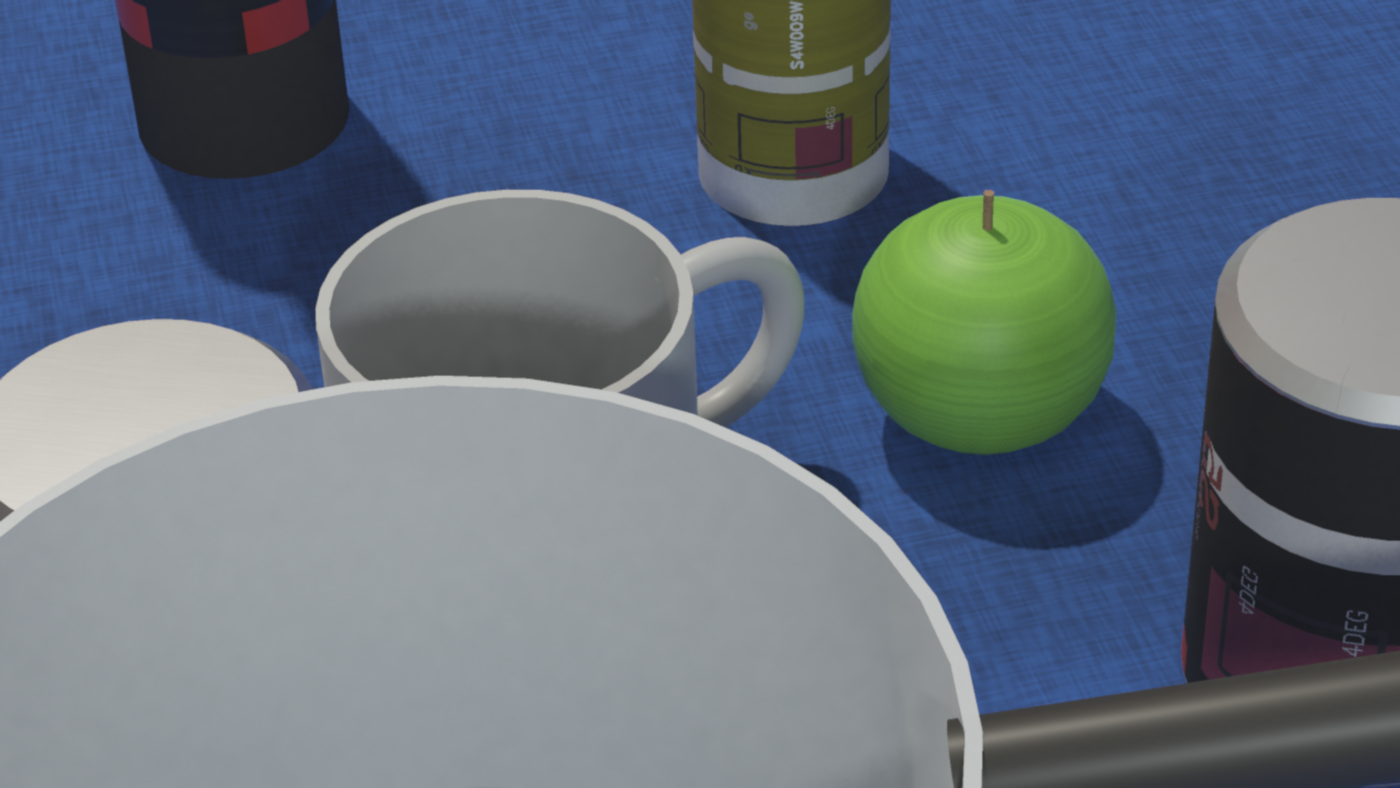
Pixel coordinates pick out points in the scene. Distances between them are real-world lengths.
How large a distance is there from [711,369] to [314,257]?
0.12 m

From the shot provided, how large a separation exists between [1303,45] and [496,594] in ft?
1.19

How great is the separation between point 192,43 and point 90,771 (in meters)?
0.27

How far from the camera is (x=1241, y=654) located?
0.67m

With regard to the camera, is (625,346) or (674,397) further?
(625,346)

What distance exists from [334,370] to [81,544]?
0.317ft

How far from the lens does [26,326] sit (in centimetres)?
81.8

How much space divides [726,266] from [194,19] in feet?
0.63

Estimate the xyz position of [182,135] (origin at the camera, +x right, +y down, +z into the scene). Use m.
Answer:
(-0.142, -0.071, 0.860)

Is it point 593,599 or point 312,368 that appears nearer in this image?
point 593,599

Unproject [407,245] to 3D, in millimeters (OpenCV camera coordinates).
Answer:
(-68, -34, 725)

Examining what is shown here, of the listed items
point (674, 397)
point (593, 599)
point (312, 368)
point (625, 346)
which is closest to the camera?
point (593, 599)

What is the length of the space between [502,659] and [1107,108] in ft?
1.00

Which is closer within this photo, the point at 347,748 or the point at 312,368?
the point at 347,748

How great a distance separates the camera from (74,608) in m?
0.61

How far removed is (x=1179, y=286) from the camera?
81.7 centimetres

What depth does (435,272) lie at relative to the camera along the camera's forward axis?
0.73 metres

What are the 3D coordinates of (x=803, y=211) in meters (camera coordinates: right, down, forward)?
(0.028, -0.049, 0.839)

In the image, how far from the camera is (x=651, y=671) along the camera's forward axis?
648mm

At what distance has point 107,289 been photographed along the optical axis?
0.83m

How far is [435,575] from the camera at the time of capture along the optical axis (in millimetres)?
643

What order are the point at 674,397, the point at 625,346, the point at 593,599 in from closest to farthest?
the point at 593,599 < the point at 674,397 < the point at 625,346

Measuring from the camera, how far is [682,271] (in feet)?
2.31
